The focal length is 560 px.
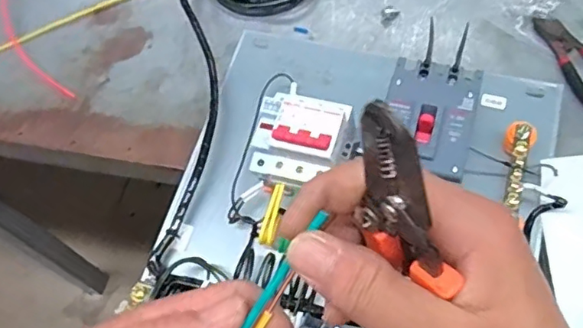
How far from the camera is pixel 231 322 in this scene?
0.23 metres

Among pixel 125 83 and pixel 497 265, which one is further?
pixel 125 83

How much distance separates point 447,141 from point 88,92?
1.265ft

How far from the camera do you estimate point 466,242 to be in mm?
200

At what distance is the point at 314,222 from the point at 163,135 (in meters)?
0.38

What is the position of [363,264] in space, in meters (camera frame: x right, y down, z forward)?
(0.028, 0.038, 0.209)

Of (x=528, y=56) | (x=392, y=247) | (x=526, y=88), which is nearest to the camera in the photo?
(x=392, y=247)

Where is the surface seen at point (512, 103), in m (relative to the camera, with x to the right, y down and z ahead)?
(0.209, -0.057, 0.507)

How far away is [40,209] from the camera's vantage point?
1230mm

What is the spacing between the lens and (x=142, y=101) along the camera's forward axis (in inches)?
23.63

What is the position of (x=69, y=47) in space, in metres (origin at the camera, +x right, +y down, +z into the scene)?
(-0.240, -0.127, 0.652)

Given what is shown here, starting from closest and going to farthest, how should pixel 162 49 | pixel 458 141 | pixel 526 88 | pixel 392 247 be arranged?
pixel 392 247, pixel 458 141, pixel 526 88, pixel 162 49

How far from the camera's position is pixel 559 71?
548 millimetres

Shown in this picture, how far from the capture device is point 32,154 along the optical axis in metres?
0.59

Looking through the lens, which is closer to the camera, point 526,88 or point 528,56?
point 526,88

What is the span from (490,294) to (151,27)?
0.55 meters

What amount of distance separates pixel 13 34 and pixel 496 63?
53.3 cm

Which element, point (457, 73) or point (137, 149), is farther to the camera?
point (137, 149)

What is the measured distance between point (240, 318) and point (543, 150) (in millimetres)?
358

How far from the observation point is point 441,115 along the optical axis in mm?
441

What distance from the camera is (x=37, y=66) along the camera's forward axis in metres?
0.64

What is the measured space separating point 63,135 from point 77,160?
30mm

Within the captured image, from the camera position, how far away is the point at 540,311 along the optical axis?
0.19 metres
